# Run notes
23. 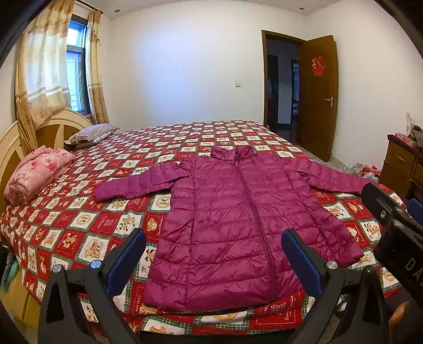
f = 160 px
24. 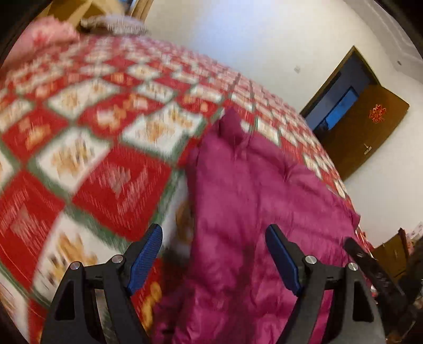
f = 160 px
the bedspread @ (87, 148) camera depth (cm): 14
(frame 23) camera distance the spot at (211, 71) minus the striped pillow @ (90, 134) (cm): 84
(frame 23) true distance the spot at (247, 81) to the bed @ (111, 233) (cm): 261
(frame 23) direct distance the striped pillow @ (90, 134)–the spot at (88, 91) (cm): 81
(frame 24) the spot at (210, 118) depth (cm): 30
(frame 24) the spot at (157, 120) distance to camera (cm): 22
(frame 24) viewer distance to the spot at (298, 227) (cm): 18
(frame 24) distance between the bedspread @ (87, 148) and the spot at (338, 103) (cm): 486
